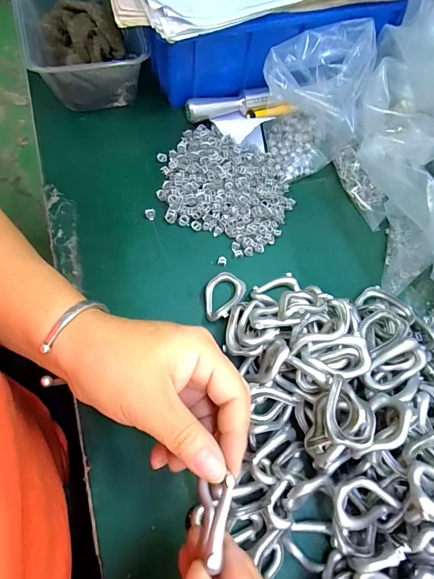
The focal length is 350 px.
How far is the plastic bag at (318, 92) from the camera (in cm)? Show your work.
Edges: (315, 28), (315, 172)
Actual span ≈ 13.6 cm
Span in pixels = 172 − 28 = 144 px
Distance = focal length × actual span / span in pixels = 350 × 13.6 / 144 = 33.1 cm
